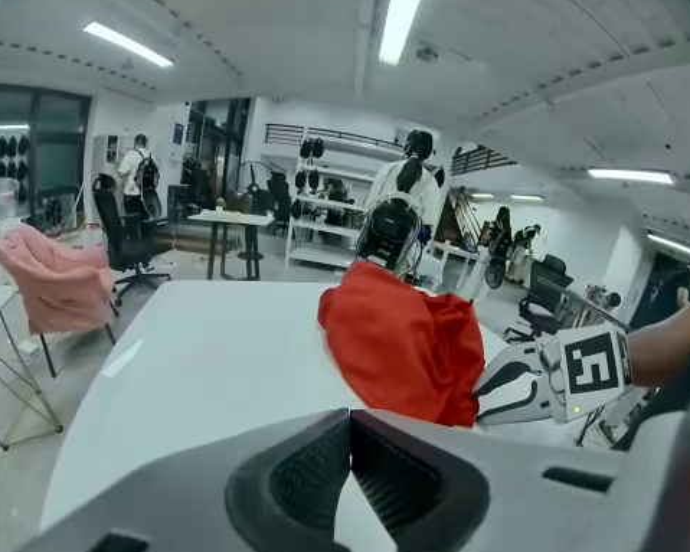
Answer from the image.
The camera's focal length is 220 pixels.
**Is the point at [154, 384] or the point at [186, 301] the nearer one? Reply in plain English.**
The point at [154, 384], by the look of it.

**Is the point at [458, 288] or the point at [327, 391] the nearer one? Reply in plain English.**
The point at [327, 391], by the look of it.

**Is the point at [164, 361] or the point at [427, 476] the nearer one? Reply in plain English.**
The point at [427, 476], by the look of it.

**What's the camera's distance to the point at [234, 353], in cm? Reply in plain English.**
I'd estimate 28.6 cm.

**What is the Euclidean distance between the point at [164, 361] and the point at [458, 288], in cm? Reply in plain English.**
It's about 432.9 cm.

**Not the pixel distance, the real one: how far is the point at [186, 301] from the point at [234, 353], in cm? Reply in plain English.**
Best guess: 20.2 cm.

